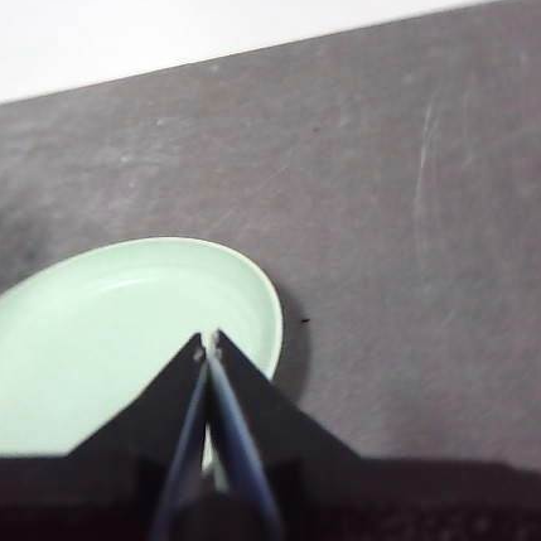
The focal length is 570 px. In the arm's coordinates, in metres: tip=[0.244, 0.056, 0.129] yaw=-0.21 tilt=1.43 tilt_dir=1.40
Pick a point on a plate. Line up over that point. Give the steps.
Plate: pixel (66, 348)
Going straight down, the gripper lands: below the picture
Gap right in the picture ≈ -0.117 m
Gap up in the picture ≈ 0.158 m
Picture right, in the arm's axes = (cos(yaw), sin(yaw)) = (cos(-0.21), sin(-0.21)) = (0.978, -0.208)
Picture up, in the arm's axes = (-sin(yaw), cos(yaw)) = (0.208, 0.978)
Move = gap right × picture right + gap up × picture up = -0.117 × (0.978, -0.208) + 0.158 × (0.208, 0.978) = (-0.082, 0.179) m
Goal = tip + move = (0.244, 0.056) + (-0.082, 0.179) = (0.162, 0.235) m
Length of the move = √((-0.082)² + 0.179²) = 0.197 m
Lined up already (within 0.02 m)? 0.197 ≥ 0.02, so no
